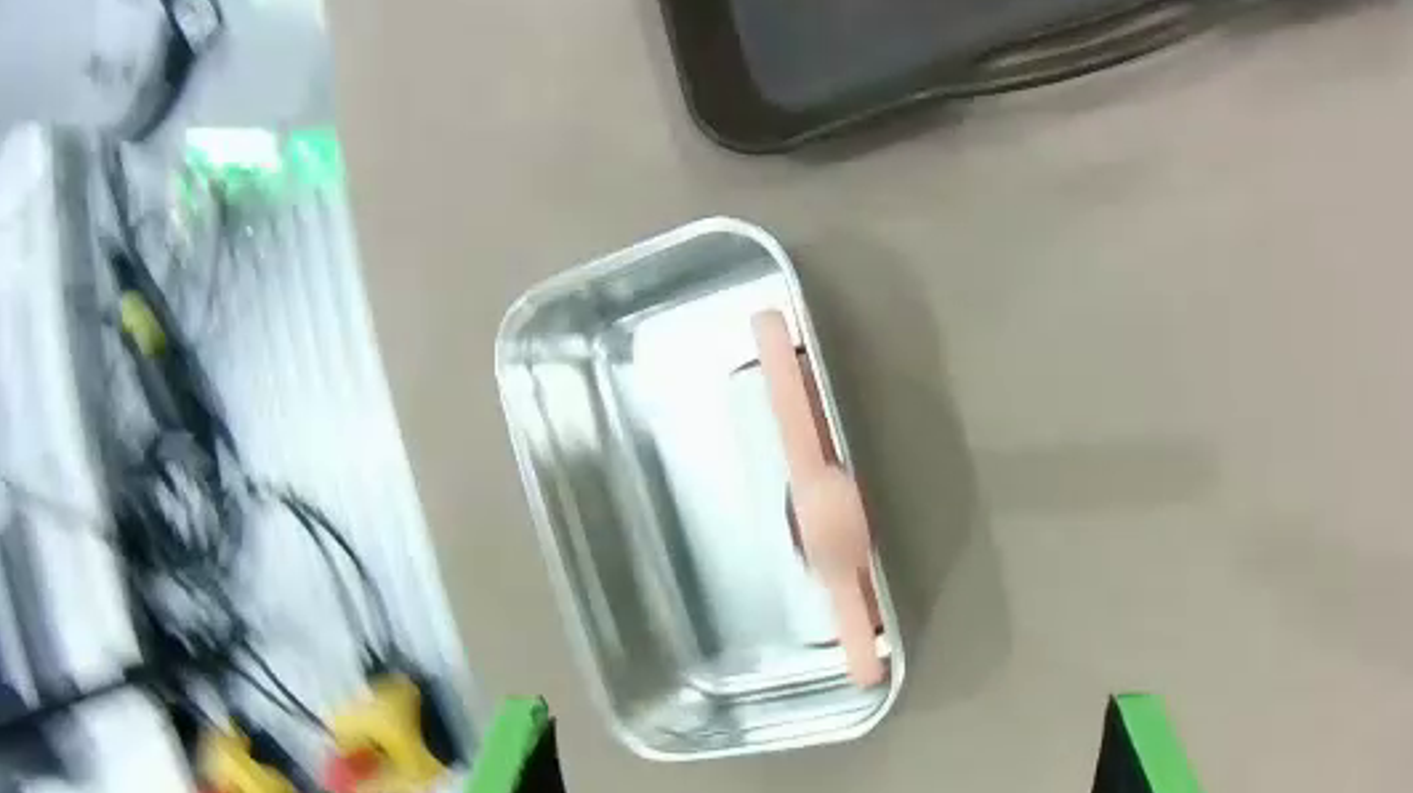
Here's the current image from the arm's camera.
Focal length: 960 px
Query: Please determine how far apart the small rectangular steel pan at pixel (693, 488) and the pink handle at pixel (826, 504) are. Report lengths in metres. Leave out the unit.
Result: 0.102
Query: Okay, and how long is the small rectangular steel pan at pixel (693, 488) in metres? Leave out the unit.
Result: 0.188
